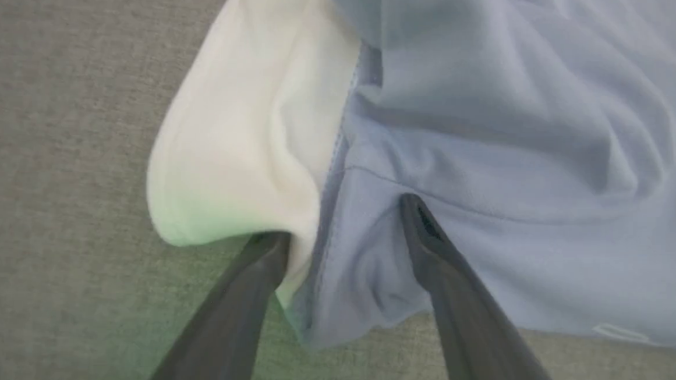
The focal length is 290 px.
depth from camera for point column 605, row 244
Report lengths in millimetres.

121 mm

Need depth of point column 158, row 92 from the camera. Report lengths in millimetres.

98 mm

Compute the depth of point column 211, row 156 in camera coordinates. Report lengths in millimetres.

95 mm

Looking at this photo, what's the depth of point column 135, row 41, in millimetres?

100 mm

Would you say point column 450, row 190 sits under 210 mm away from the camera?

yes

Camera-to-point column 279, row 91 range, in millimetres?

107 mm

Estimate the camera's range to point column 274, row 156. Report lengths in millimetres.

101 mm

